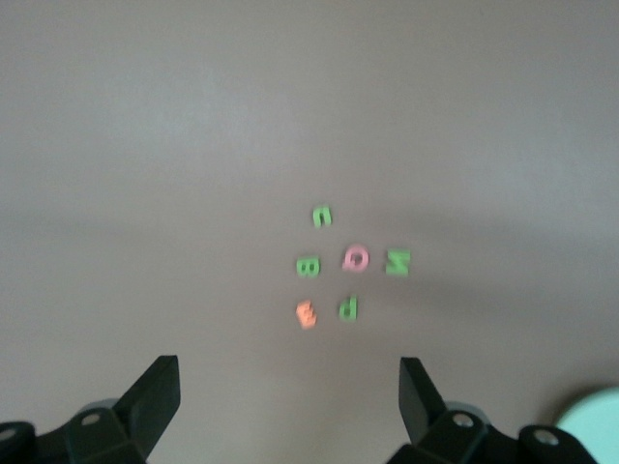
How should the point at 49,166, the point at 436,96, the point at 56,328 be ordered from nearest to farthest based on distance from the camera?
the point at 436,96, the point at 49,166, the point at 56,328

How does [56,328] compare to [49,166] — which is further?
[56,328]

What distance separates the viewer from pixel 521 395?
1.848 ft

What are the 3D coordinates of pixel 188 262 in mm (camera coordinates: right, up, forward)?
(-183, -39, 551)

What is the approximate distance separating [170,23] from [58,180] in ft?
0.90

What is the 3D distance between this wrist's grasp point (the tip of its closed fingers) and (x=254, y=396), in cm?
46.8

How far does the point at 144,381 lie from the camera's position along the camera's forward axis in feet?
0.42

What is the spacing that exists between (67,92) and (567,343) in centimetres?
79.9

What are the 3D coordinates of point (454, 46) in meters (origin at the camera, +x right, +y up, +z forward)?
(0.183, 0.245, 0.482)

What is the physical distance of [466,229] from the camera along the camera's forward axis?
0.52 meters

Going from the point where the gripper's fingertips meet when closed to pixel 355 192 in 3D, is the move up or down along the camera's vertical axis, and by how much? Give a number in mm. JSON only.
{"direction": "up", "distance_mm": 122}

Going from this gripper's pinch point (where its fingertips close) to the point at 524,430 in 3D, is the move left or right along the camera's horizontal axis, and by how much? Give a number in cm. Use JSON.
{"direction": "right", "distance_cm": 6.8}

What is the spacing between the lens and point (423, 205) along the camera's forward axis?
1.705ft

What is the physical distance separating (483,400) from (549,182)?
1.104 ft

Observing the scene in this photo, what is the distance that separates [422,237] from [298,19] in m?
0.34

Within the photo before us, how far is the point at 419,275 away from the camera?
0.54m

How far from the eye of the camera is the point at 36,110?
0.52 metres

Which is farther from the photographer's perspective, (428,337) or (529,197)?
(428,337)

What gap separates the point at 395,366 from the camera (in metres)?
0.56

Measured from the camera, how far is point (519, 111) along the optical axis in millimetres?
492

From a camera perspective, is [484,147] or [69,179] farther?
[69,179]

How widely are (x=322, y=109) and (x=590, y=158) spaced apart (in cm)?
36.5

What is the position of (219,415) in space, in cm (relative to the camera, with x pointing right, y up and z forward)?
(-14.9, -28.6, 59.4)

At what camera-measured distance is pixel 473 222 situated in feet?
1.71

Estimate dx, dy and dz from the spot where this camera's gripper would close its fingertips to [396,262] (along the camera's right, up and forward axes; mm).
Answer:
(129, 25, 370)

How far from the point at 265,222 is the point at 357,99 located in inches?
8.28

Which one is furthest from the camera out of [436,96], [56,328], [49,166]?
[56,328]
